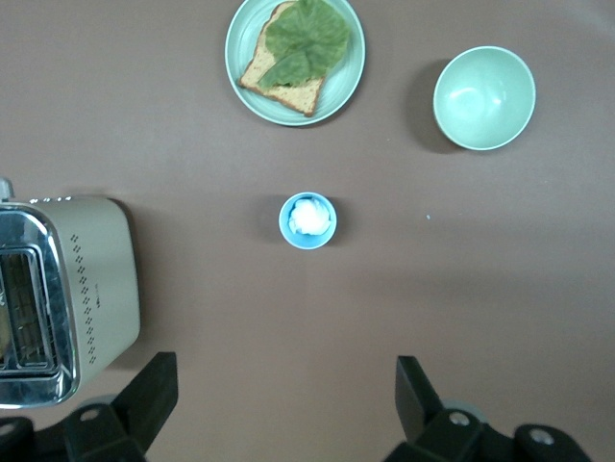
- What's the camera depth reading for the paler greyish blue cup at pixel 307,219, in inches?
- The paler greyish blue cup at pixel 307,219 sits about 21.5 inches away.
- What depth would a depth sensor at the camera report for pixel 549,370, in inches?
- It's about 23.8 inches away.
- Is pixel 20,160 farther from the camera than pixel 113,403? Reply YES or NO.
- YES
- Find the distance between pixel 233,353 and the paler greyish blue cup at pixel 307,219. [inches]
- 10.4 inches or so.
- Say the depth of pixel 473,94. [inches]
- Roughly 21.1 inches from the viewpoint.
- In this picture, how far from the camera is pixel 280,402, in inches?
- The camera is 24.9 inches from pixel 280,402.
